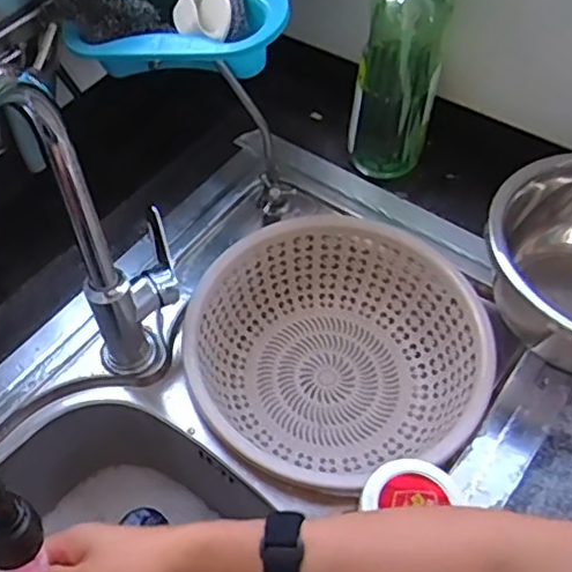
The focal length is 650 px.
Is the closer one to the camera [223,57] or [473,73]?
[223,57]

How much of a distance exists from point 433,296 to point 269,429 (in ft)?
0.783

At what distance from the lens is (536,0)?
2.582 feet

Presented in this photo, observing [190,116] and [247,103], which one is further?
[190,116]

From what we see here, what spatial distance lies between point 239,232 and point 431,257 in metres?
0.230

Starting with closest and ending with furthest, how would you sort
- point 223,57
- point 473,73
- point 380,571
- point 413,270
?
point 380,571 < point 223,57 < point 413,270 < point 473,73

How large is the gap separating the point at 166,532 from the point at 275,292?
1.344ft

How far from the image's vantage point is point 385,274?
31.04 inches

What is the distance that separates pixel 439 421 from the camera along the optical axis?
2.316ft

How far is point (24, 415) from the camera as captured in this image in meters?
0.623

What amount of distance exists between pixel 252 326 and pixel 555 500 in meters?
0.362

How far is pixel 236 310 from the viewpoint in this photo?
2.526ft

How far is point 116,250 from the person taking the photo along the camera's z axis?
29.58 inches

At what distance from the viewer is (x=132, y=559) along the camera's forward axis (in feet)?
1.387

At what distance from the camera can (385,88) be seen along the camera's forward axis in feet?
2.468

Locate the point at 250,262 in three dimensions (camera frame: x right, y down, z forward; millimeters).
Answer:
(-43, -27, 754)

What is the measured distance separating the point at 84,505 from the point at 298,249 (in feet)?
1.288

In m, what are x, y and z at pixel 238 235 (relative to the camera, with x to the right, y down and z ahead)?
(-0.060, -0.063, 0.806)

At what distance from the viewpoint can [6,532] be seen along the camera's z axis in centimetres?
38.1

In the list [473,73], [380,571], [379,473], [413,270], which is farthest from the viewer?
[473,73]

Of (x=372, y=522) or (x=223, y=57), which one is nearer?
(x=372, y=522)

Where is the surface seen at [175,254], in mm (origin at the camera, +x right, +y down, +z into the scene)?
(-130, -36, 744)

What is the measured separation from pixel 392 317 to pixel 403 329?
0.068ft
